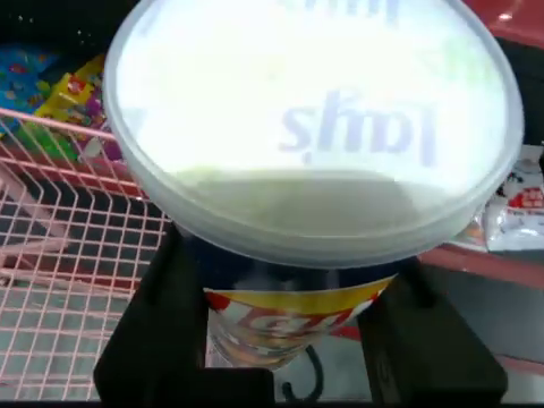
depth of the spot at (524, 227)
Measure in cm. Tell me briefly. I'd estimate 71.1 cm.
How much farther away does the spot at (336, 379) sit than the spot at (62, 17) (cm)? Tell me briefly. Depth difference is 31.4 cm.
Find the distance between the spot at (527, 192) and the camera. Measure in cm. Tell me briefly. The spot at (527, 192) sits about 73.2 cm away.
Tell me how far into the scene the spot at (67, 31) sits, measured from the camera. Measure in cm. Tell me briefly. I'd say 69.2 cm.
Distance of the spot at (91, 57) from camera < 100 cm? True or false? True.
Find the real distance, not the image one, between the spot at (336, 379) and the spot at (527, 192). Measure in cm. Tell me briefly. Straight line: 63.9 cm.
